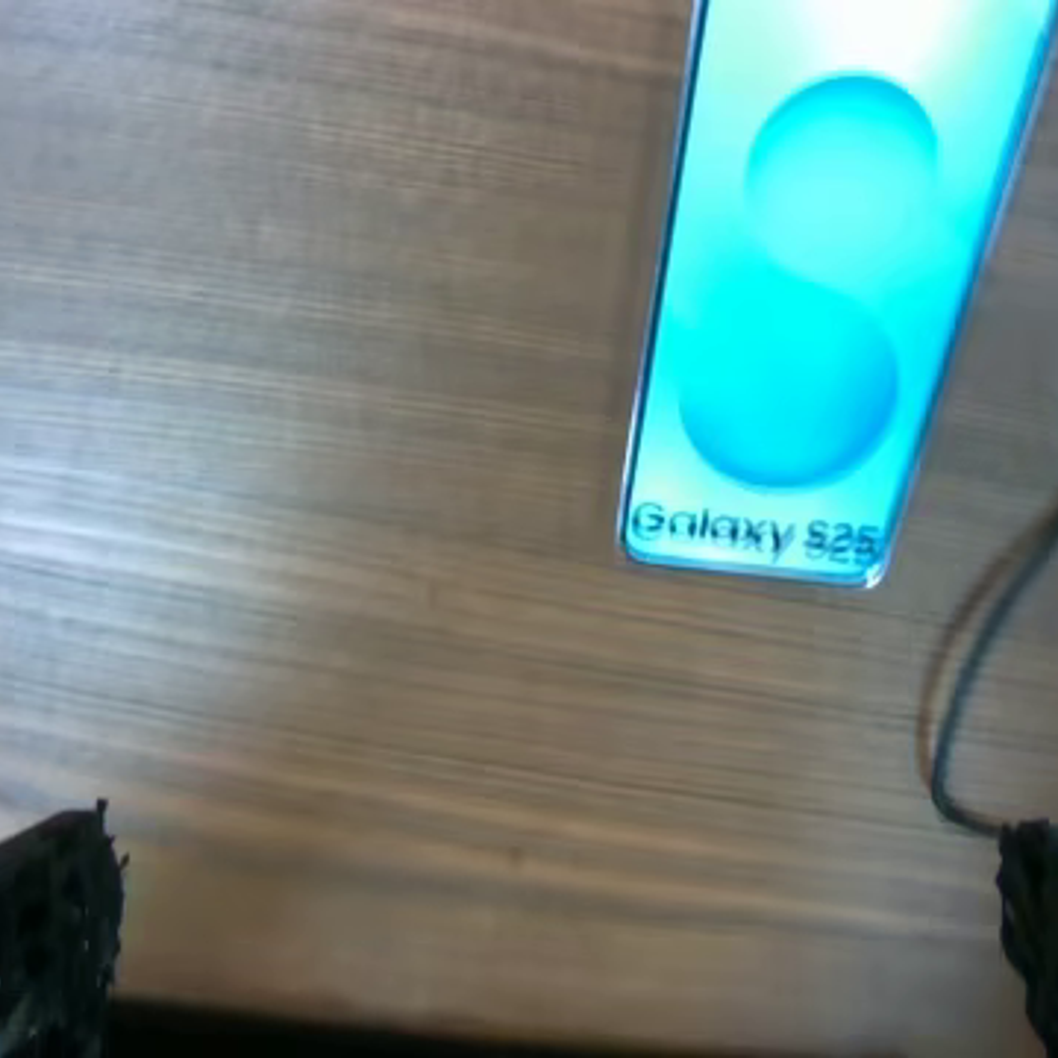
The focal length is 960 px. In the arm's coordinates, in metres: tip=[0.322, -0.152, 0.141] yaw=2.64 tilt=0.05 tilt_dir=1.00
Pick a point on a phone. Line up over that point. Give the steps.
Phone: pixel (856, 98)
Going straight down, the gripper lands at: (581, 358)
Error right in the picture: about 0.055 m
Error up in the picture: about 0.059 m
Picture right, in the arm's axes = (cos(yaw), sin(yaw)) = (cos(2.64), sin(2.64)) = (-0.877, 0.481)
Picture up, in the arm's axes = (-sin(yaw), cos(yaw)) = (-0.481, -0.877)
Move = error right * picture right + error up * picture up = 0.055 * (-0.877, 0.481) + 0.059 * (-0.481, -0.877) = (-0.077, -0.025) m
Goal = tip + move = (0.322, -0.152) + (-0.077, -0.025) = (0.245, -0.177) m
Distance to move = sqrt((-0.077)^2 + (-0.025)^2) = 0.081 m
Lined up before moving (within 0.02 m)? 0.081 >= 0.02, so no
